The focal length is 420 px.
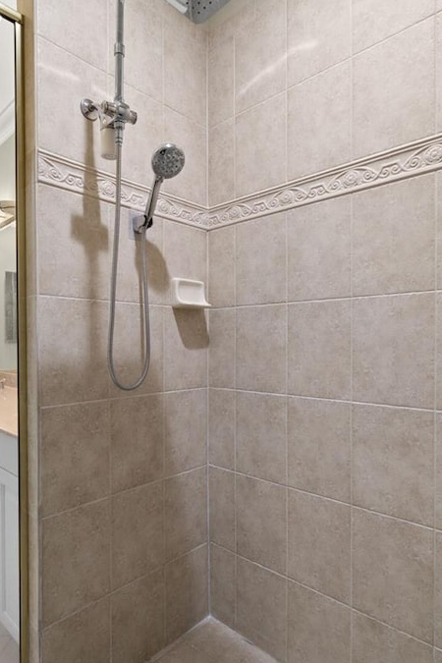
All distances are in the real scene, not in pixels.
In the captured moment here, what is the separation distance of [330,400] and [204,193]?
36.9 inches

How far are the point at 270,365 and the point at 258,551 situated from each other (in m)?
0.67

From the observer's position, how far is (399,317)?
117 cm

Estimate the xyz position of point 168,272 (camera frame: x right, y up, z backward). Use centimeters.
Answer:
(-19, 21, -153)

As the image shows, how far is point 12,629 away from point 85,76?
1.65 meters

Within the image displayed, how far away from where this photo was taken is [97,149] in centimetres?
132

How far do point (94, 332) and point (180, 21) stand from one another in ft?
4.00

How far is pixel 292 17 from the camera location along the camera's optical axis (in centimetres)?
143

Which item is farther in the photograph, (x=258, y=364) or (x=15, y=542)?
(x=258, y=364)

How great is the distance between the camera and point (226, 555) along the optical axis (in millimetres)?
1600

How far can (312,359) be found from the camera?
1.35 meters

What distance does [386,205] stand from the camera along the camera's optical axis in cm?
120

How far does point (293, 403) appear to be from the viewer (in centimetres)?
140

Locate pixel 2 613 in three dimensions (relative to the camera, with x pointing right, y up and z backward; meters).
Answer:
(-0.62, -0.80, -1.15)

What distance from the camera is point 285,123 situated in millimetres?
1442

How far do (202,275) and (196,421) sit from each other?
0.57 m

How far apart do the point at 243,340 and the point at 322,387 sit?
36cm

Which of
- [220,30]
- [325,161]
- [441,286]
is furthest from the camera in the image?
[220,30]

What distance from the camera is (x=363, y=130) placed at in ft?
4.13

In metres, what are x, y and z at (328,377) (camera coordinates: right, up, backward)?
(0.33, -0.15, -1.31)

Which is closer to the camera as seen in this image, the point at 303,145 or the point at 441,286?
the point at 441,286

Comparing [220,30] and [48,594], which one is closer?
[48,594]

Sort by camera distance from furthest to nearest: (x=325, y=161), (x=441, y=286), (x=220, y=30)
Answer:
(x=220, y=30)
(x=325, y=161)
(x=441, y=286)
